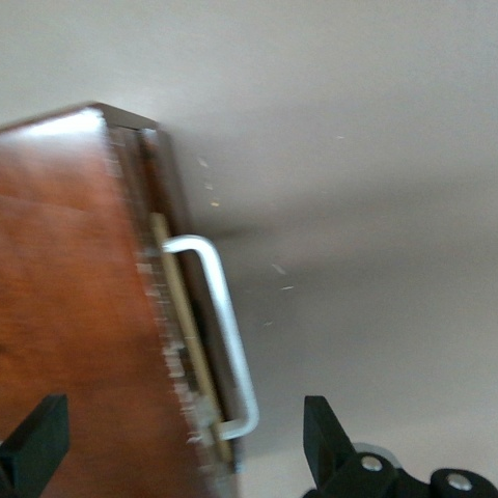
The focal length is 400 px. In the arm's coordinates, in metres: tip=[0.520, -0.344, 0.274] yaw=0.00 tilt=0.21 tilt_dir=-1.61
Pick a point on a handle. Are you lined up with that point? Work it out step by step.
Handle: at (237, 427)
Going straight down, the gripper lands at: (203, 235)
Error right in the image ≈ 0.028 m
Error up in the image ≈ -0.116 m
Image right, in the arm's axes = (cos(yaw), sin(yaw)) = (cos(0.00), sin(0.00)) = (1.000, 0.000)
Image up, in the arm's axes = (-sin(yaw), cos(yaw)) = (0.000, 1.000)
Move = error right * image right + error up * image up = 0.028 * (1.000, 0.000) + (-0.116) * (0.000, 1.000) = (0.028, -0.116) m
Goal = tip + move = (0.520, -0.344) + (0.028, -0.116) = (0.548, -0.460) m
Distance to move = sqrt(0.028^2 + (-0.116)^2) = 0.119 m
Lined up (within 0.02 m)? 0.119 >= 0.02, so no
